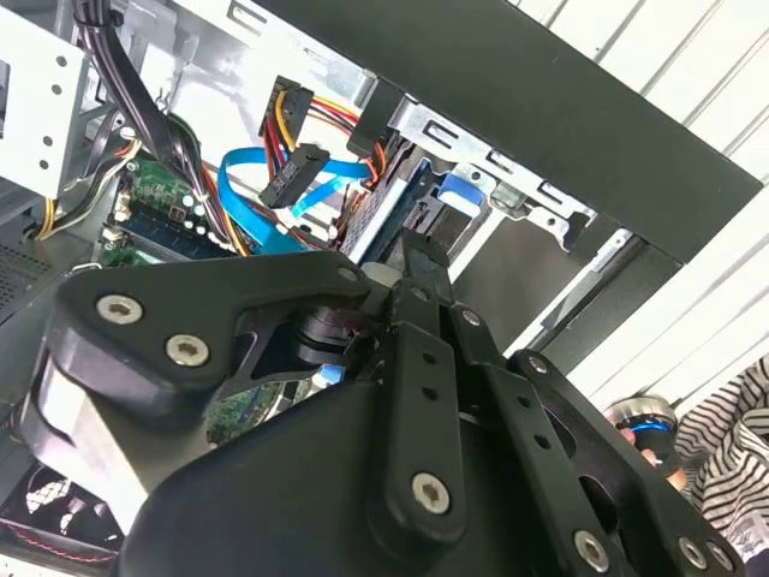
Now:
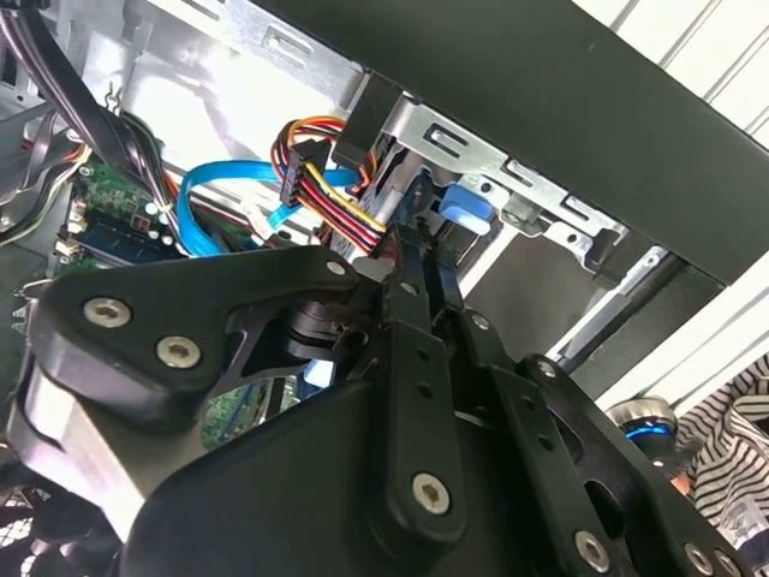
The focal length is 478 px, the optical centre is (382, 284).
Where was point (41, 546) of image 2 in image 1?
[78, 504]
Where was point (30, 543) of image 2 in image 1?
[68, 502]
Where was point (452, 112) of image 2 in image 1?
[444, 110]
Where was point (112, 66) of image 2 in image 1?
[163, 74]
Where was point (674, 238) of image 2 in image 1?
[635, 220]
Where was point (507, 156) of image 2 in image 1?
[491, 148]
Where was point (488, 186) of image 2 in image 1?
[478, 175]
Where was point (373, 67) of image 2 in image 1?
[381, 74]
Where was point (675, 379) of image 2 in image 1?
[676, 378]
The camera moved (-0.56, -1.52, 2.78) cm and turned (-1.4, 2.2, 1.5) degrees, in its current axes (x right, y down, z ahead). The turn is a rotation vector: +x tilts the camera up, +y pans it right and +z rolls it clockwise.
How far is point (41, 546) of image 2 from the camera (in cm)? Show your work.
Match in image 1: (78, 504)
Lens distortion: small
With the camera's turn undone = (78, 504) rotated by (1.4, -2.2, -1.5) degrees = (61, 504)
Shift in y = 504 − 546 = -42 px
Pixels from centre = 504 − 284 = 220 px
Depth = (focal length × move down − pixels from centre × move ahead) / shift = (478 × (-1.52) − 220 × 2.78) / (-42) = (-726.56 − 611.6) / (-42) = -1338.16 / (-42) = 31.9 cm
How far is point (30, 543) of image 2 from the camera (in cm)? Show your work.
Match in image 1: (68, 502)
Lens distortion: small
With the camera's turn undone = (68, 502) rotated by (1.4, -2.2, -1.5) degrees = (51, 502)
Shift in y = 502 − 543 = -41 px
Pixels from centre = 502 − 284 = 218 px
Depth = (focal length × move down − pixels from centre × move ahead) / shift = (478 × (-1.52) − 218 × 2.78) / (-41) = (-726.56 − 606.04) / (-41) = -1332.6 / (-41) = 32.5 cm
